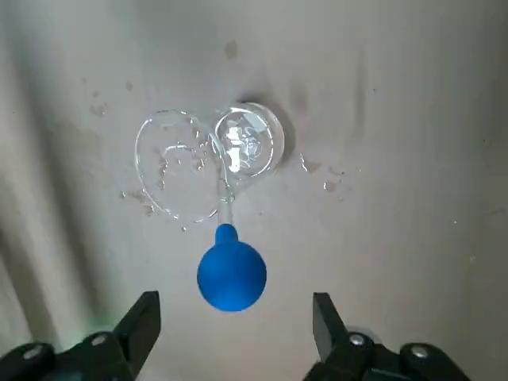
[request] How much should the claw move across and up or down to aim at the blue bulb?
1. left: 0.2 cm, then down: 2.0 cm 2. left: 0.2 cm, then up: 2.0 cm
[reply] 2
